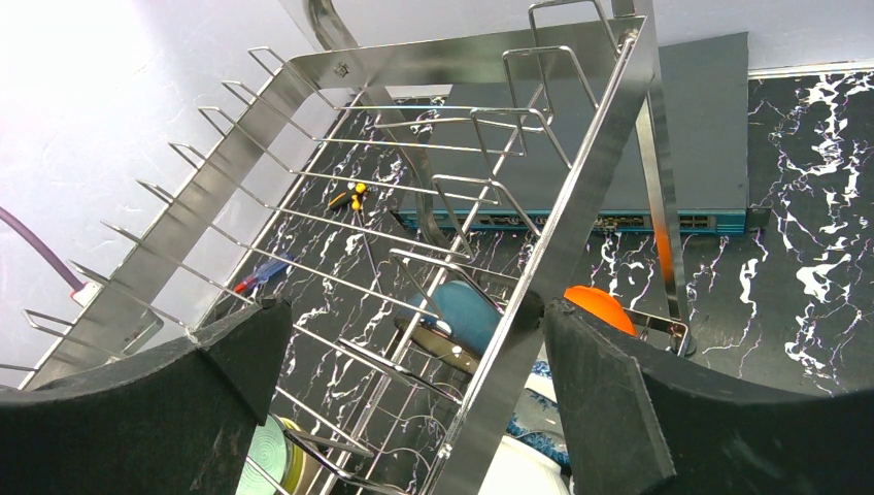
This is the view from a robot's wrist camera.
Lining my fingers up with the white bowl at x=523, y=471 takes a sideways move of 0.07 m to the right.
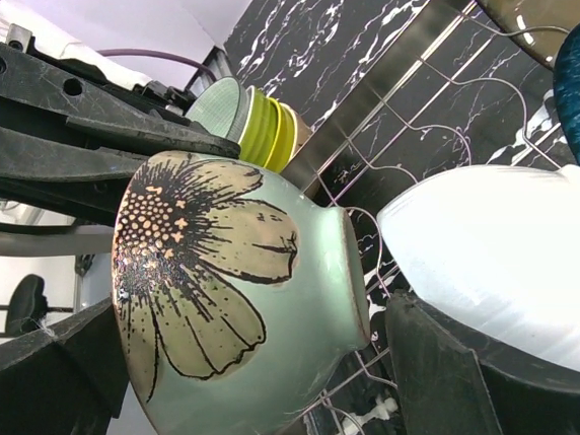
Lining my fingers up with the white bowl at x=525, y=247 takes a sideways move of 0.08 m to the right.
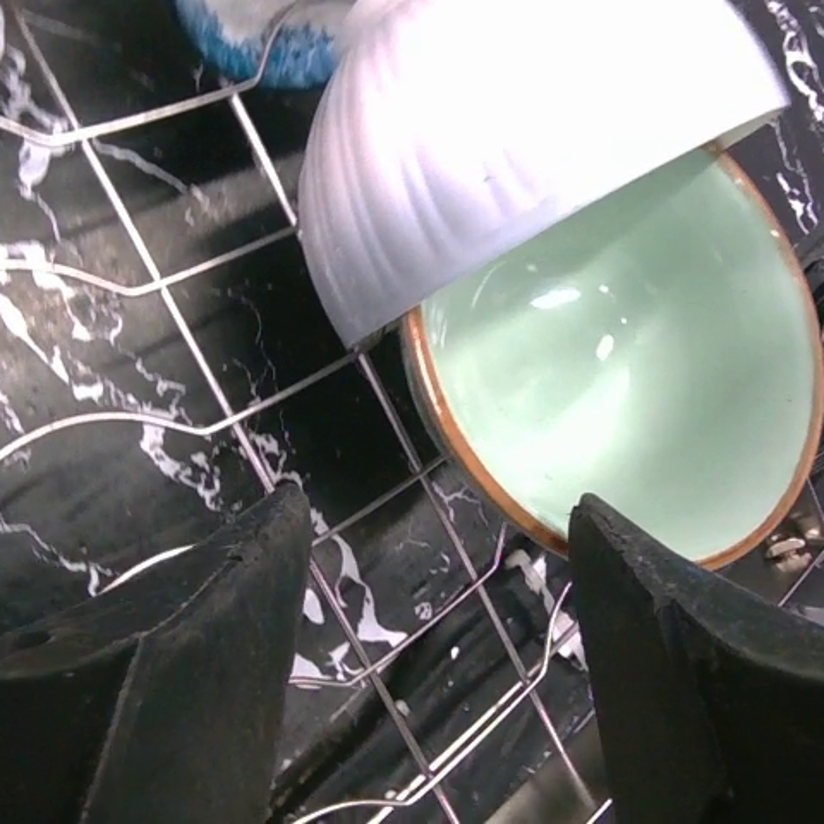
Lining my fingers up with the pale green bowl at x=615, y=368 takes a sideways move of 0.05 m to the right.
